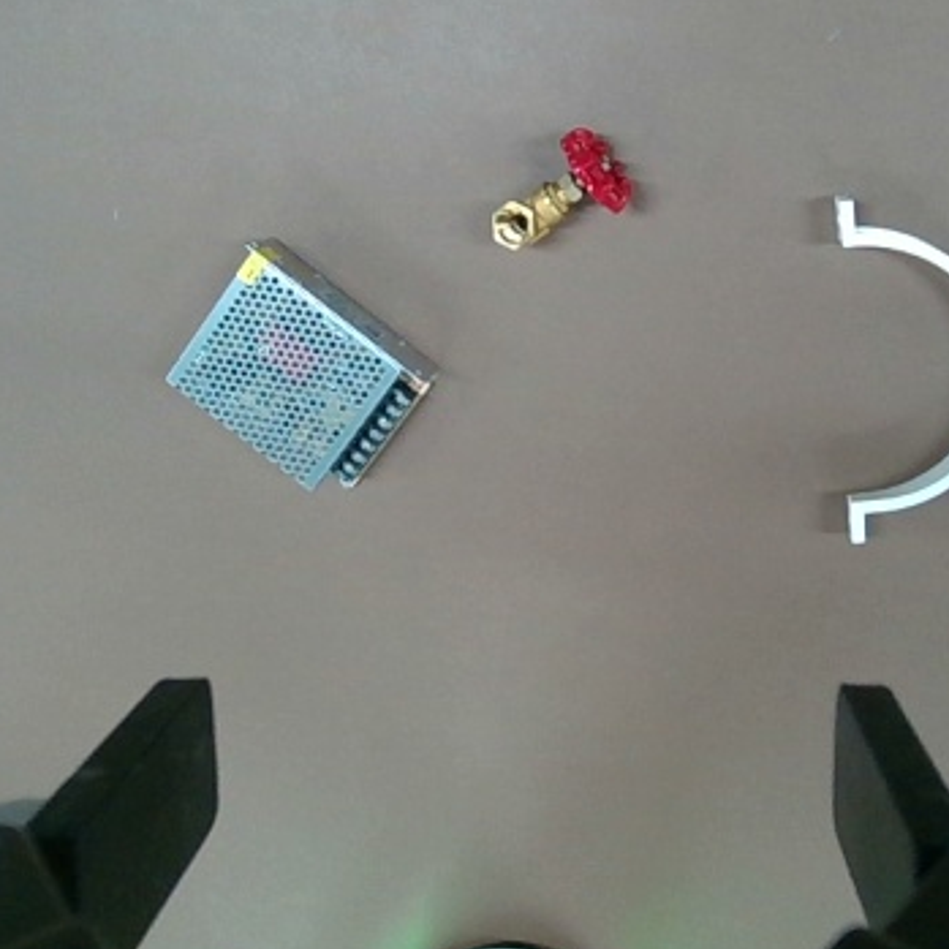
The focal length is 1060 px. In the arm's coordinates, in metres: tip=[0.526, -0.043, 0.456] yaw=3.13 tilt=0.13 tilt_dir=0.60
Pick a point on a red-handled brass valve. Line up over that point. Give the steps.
Red-handled brass valve: pixel (558, 194)
Going straight down, the gripper lands at: (658, 320)
Offset right in the picture ≈ -0.052 m
Offset up in the picture ≈ 0.075 m
Picture right, in the arm's axes = (cos(yaw), sin(yaw)) = (cos(3.13), sin(3.13)) = (-1.000, 0.012)
Picture up, in the arm's axes = (-sin(yaw), cos(yaw)) = (-0.012, -1.000)
Move = offset right * picture right + offset up * picture up = -0.052 * (-1.000, 0.012) + 0.075 * (-0.012, -1.000) = (0.051, -0.076) m
New position = tip + move = (0.526, -0.043) + (0.051, -0.076) = (0.577, -0.119) m
Length of the move = sqrt(0.051^2 + (-0.076)^2) = 0.092 m
Lined up before the move (within 0.02 m)? 0.092 >= 0.02, so no
